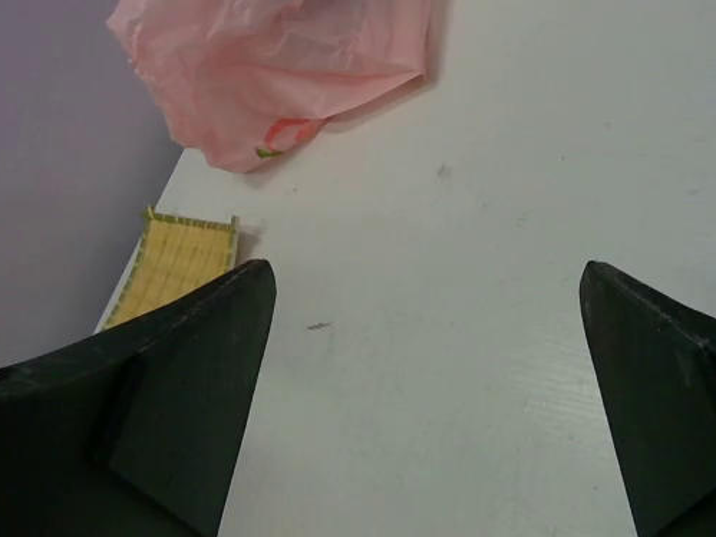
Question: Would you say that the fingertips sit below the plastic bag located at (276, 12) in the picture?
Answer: Yes

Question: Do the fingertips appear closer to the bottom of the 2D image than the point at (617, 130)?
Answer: Yes

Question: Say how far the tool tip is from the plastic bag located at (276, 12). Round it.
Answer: Roughly 45 cm

